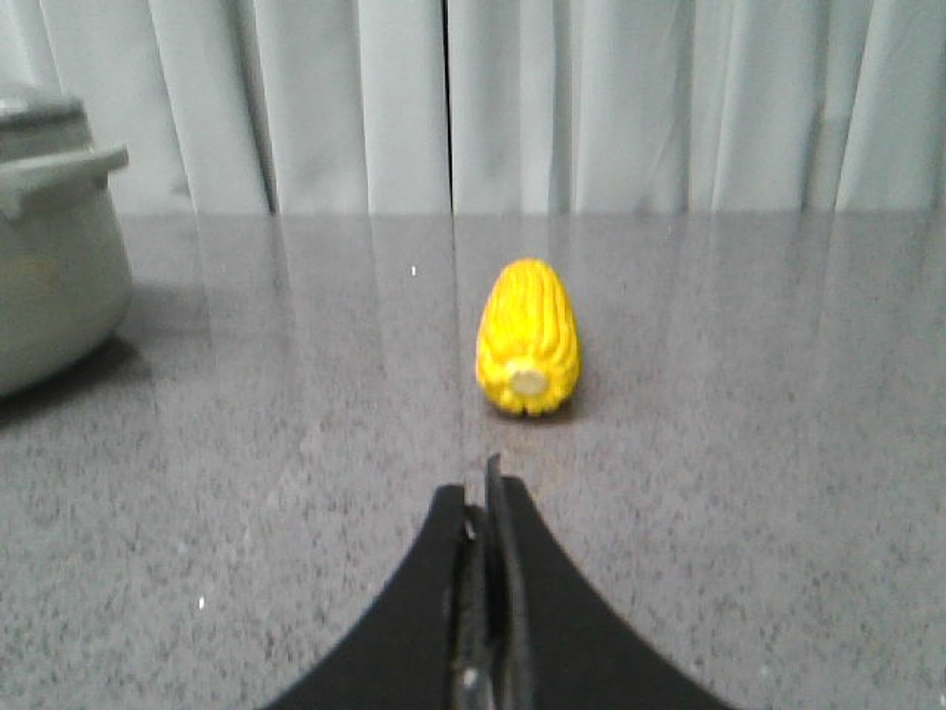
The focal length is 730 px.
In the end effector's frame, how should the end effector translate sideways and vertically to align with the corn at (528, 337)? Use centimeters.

2.4 cm right, then 4.9 cm down

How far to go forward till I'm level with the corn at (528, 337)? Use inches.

8.8 in

